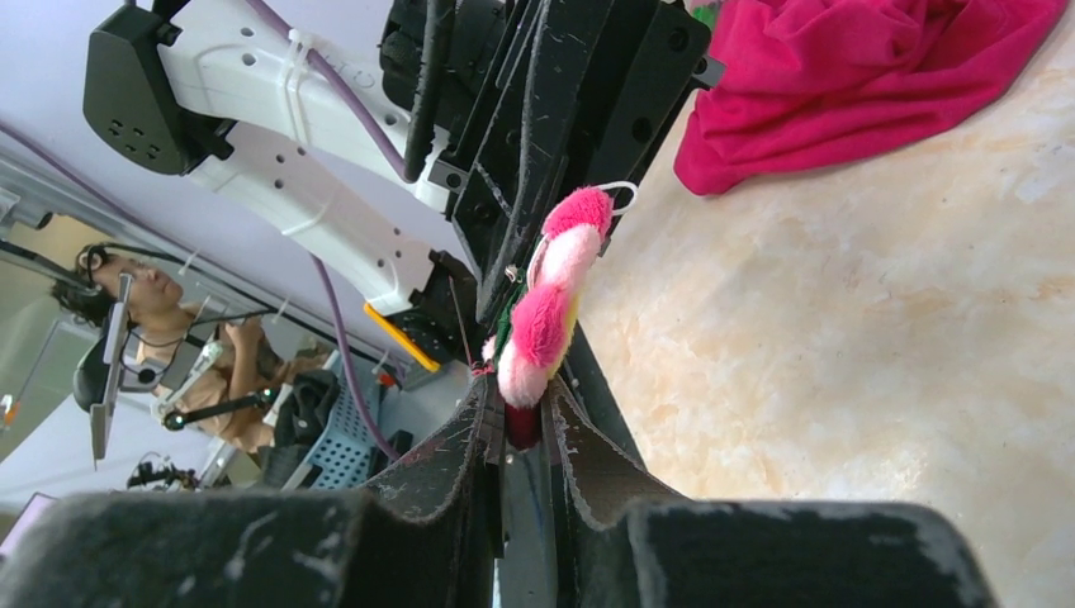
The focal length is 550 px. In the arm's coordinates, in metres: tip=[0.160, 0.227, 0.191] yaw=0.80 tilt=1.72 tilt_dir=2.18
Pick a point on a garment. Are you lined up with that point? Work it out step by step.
Garment: pixel (856, 75)
Going straight down, the gripper lands at: (876, 592)
Error right in the image ≈ 0.145 m, ignoring height (the point only appears left of the landing spot because of the viewpoint)
Error up in the image ≈ 0.227 m
Image right, in the arm's axes = (cos(yaw), sin(yaw)) = (cos(0.80), sin(0.80)) = (0.697, 0.717)
Image up, in the arm's axes = (-sin(yaw), cos(yaw)) = (-0.717, 0.697)
Move = error right × image right + error up × image up = 0.145 × (0.697, 0.717) + 0.227 × (-0.717, 0.697) = (-0.062, 0.262) m
New position = tip + move = (0.160, 0.227) + (-0.062, 0.262) = (0.098, 0.489) m
Length of the move = √((-0.062)² + 0.262²) = 0.269 m
Lined up (within 0.02 m)? 0.269 ≥ 0.02, so no
